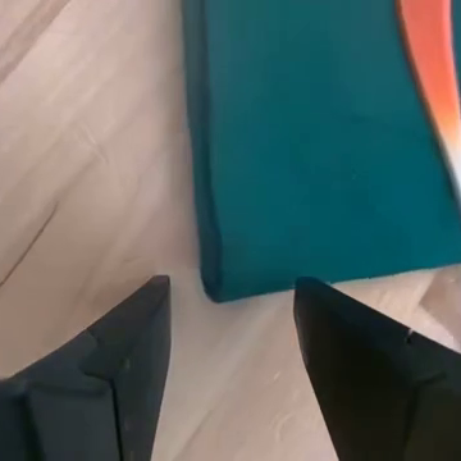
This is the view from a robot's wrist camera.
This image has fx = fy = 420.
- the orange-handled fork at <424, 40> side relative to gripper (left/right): Right
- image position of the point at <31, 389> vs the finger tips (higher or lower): Lower
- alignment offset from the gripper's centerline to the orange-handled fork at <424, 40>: 2.3 inches right; 2.6 inches up
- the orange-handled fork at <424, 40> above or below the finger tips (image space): Above
